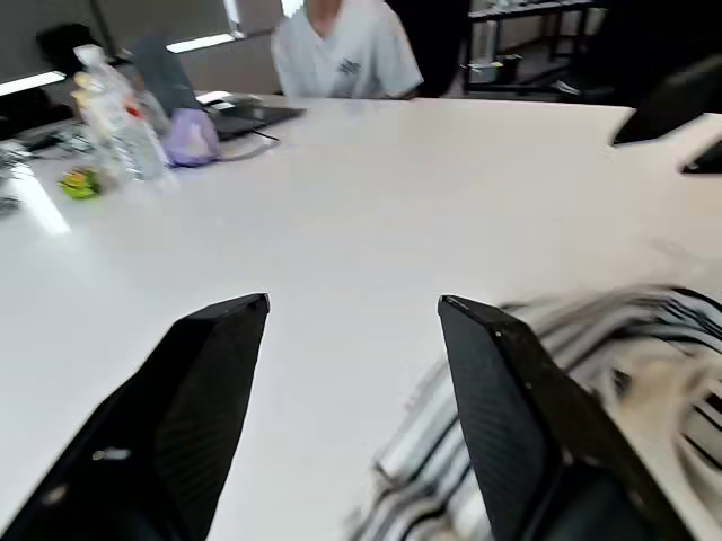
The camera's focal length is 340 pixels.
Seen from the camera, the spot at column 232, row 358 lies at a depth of 0.079 m.
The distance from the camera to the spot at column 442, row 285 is 0.290 m.
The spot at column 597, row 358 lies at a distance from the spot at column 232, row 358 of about 0.210 m.
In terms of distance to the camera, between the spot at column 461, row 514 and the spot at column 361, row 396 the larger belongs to the spot at column 361, row 396.
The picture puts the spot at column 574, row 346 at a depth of 0.212 m.
